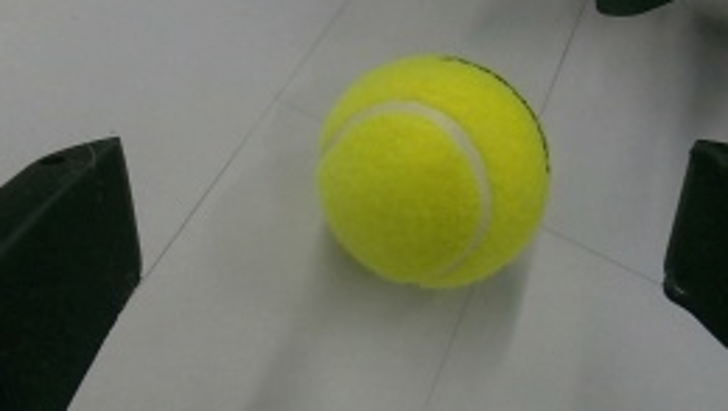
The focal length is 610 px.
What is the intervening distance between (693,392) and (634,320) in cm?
2.8

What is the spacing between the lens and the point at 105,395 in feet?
0.535

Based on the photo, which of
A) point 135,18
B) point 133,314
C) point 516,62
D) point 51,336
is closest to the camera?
point 51,336

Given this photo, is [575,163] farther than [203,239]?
Yes

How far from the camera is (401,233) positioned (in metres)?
0.154

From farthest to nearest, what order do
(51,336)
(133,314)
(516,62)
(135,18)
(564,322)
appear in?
(516,62)
(135,18)
(564,322)
(133,314)
(51,336)

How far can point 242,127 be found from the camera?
218mm

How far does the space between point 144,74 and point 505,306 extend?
152mm

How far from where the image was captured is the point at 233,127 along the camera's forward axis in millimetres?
218

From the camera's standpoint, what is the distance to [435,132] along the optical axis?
0.491 ft

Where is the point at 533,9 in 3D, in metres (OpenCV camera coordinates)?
(0.078, -0.090, 0.282)

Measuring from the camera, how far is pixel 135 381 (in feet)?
0.547

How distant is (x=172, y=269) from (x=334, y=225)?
0.179ft

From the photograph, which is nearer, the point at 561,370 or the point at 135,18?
the point at 561,370

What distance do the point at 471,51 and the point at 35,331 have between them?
22.3 centimetres

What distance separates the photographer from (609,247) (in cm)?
21.9

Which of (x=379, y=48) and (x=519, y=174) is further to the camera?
(x=379, y=48)

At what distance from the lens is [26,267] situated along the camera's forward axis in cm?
6.8

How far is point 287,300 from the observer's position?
187mm

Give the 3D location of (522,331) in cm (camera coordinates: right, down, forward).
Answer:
(5.1, 4.1, 19.5)

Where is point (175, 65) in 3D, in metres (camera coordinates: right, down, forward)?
(-0.070, -0.052, 0.227)

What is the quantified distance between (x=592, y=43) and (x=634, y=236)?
101 mm

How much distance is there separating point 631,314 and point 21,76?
0.226m
